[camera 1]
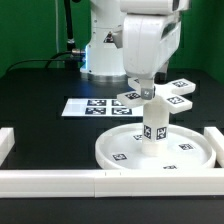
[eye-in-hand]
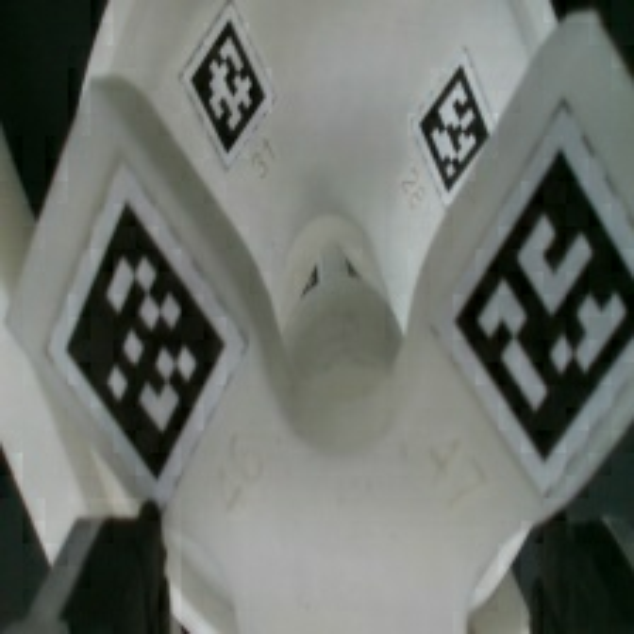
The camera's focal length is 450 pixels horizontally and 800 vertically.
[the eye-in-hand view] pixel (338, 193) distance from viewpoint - 18 cm.
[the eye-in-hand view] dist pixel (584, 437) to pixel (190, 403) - 6 cm.
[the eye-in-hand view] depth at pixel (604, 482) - 21 cm.
